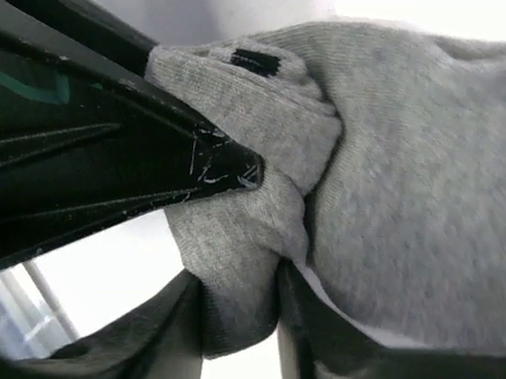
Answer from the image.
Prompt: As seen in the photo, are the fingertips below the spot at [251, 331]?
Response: No

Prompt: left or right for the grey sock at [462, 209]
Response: Right

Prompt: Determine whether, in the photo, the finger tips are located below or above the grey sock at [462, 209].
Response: Below

